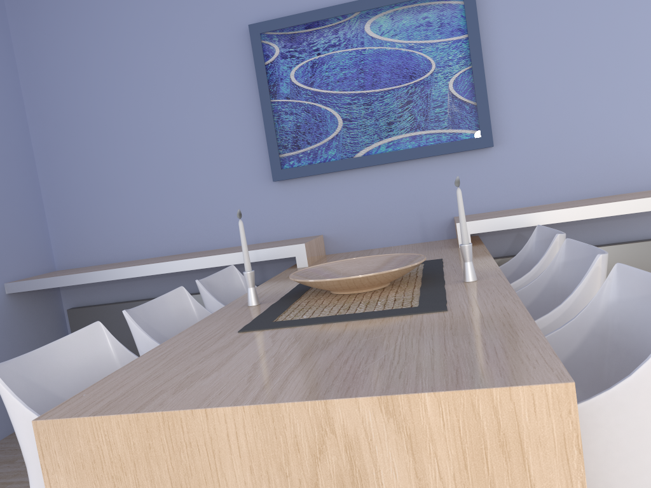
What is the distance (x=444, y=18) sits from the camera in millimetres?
3008

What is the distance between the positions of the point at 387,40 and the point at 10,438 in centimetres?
302

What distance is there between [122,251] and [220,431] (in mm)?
2841

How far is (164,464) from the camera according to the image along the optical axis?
106 cm

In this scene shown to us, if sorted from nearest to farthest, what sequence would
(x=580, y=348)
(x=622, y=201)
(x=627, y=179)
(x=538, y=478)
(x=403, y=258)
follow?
(x=538, y=478) < (x=580, y=348) < (x=403, y=258) < (x=622, y=201) < (x=627, y=179)

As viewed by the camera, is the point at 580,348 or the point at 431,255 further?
the point at 431,255

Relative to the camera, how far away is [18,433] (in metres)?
1.32

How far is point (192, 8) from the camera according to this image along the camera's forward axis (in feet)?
11.0

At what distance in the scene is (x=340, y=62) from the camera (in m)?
3.14

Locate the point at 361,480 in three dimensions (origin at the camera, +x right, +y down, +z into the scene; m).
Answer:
(0.06, 0.41, 0.98)

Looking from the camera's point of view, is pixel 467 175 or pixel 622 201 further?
pixel 467 175

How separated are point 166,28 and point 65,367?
2.44 m

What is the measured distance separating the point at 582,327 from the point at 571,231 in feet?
5.83

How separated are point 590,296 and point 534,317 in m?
0.47

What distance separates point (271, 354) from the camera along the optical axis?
1323 mm

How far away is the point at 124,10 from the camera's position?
3.43 meters

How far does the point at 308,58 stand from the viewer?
10.4 feet

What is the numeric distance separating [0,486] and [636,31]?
3.77 m

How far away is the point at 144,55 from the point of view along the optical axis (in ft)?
11.3

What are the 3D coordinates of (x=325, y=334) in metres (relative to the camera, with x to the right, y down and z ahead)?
(0.00, 0.23, 1.44)

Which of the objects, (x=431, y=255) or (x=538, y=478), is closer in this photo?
(x=538, y=478)

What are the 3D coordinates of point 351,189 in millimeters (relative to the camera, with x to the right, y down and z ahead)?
(150, -320, 3282)

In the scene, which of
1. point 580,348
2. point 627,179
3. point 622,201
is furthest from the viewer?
point 627,179
